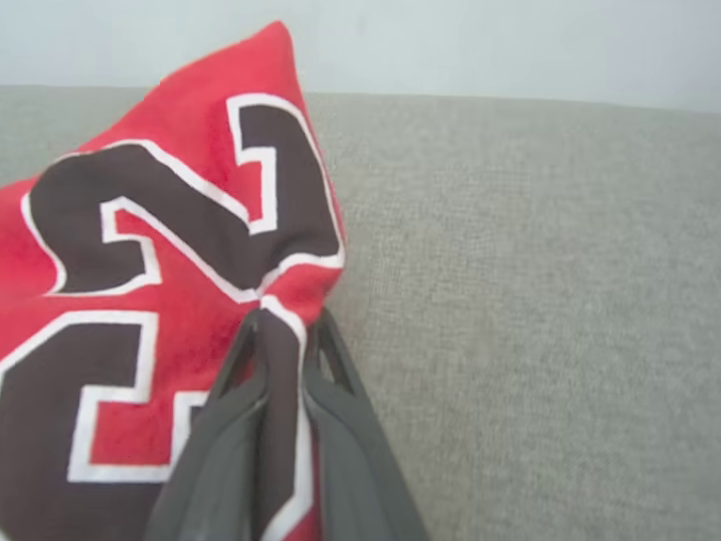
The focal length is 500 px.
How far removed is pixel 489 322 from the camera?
0.509 ft

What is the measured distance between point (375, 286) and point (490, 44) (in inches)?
15.45

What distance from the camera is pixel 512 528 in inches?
4.52

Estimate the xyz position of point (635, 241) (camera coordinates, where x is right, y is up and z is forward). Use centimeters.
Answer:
(9.6, 1.0, 18.5)

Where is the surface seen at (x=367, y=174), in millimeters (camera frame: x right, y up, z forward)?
(3, 42, 222)

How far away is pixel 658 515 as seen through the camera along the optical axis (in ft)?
0.38

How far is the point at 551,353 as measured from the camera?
0.486 ft

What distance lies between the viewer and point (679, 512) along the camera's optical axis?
11.8 centimetres

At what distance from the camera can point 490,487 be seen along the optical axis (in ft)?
0.40

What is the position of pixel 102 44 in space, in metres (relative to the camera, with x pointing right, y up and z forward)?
(-0.283, 0.248, 0.528)

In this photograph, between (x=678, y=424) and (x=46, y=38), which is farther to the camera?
(x=46, y=38)

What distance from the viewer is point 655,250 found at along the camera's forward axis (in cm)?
18.2

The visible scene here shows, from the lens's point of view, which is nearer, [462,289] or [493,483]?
[493,483]

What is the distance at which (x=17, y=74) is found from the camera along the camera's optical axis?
1.834ft

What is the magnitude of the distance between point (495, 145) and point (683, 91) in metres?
0.34

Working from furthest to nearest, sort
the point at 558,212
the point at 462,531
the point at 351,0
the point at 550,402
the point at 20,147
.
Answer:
1. the point at 351,0
2. the point at 20,147
3. the point at 558,212
4. the point at 550,402
5. the point at 462,531

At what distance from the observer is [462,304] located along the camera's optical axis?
0.16m

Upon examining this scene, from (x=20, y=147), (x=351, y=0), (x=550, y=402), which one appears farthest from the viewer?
(x=351, y=0)

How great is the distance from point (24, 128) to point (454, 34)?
36.9 cm

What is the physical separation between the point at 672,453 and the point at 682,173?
0.14m

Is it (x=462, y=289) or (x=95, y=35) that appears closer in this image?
(x=462, y=289)

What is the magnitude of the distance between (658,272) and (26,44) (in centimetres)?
65.5

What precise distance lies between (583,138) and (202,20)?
16.22 inches
